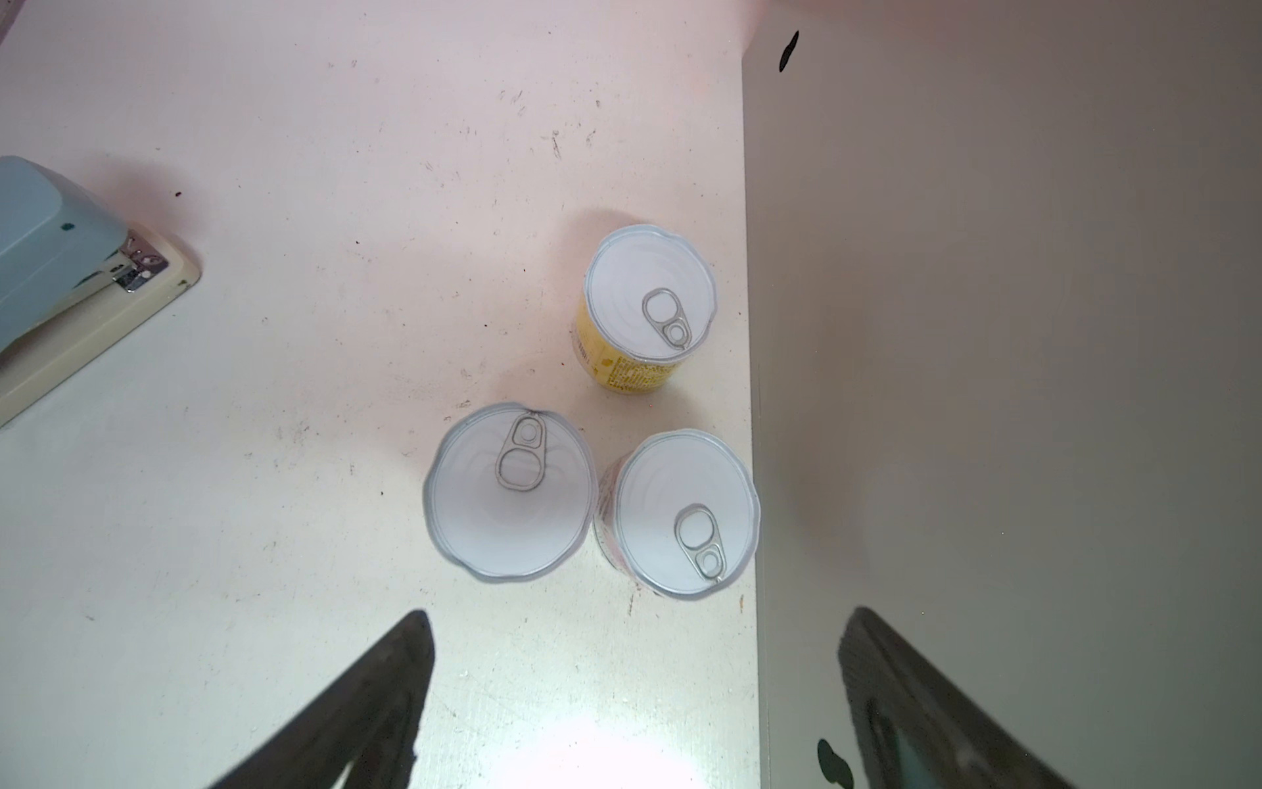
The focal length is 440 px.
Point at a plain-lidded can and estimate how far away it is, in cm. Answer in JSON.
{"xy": [651, 291], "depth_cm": 23.6}
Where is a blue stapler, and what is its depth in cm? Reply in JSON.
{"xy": [112, 269], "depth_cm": 21.4}
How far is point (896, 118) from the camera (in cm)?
19.9
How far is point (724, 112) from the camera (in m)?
0.363
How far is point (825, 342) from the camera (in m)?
0.231
